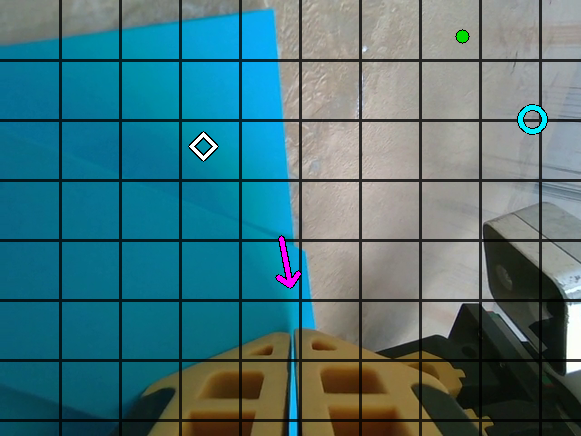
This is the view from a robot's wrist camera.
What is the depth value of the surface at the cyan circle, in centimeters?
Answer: It's roughly 33.8 cm from the lens.
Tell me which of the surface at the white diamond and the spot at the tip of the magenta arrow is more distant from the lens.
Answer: The spot at the tip of the magenta arrow, it's more distant.
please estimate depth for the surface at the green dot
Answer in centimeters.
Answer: Depth: 14.4 cm.
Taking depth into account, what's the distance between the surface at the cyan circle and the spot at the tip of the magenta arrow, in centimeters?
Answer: 35.9 cm
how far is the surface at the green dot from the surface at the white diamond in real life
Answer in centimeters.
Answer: I get 13.3 cm.
